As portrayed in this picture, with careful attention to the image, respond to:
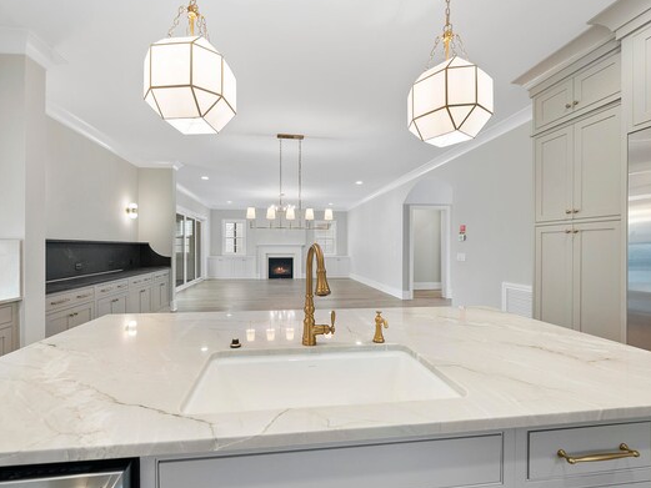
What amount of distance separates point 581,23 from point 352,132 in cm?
255

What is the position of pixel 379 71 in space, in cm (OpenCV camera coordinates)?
(46, -150, 300)

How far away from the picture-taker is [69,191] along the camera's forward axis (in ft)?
13.0

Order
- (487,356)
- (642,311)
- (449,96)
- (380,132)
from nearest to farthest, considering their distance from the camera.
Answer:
(487,356) → (449,96) → (642,311) → (380,132)

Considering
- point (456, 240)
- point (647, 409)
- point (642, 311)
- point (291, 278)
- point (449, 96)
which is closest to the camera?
point (647, 409)

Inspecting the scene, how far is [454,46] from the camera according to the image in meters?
2.72

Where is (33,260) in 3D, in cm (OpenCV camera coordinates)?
(-224, 12, 249)

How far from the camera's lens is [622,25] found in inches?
88.1

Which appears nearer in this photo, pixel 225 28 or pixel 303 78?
pixel 225 28

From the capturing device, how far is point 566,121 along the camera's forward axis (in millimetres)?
2773

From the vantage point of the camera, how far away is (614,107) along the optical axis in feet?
7.81

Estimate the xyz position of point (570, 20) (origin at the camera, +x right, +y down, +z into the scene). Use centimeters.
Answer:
(165, -151, 242)

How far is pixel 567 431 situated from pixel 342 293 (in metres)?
7.63

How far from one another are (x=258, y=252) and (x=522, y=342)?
11.3 m

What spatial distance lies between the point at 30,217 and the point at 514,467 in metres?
3.23

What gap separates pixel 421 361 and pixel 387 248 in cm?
765

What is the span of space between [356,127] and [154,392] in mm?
4087

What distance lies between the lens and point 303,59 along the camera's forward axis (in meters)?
2.78

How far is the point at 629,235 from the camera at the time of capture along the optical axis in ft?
7.17

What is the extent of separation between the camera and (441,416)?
2.48ft

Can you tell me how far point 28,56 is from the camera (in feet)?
7.97

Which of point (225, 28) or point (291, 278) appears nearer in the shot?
point (225, 28)

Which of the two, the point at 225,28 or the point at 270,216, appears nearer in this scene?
the point at 225,28
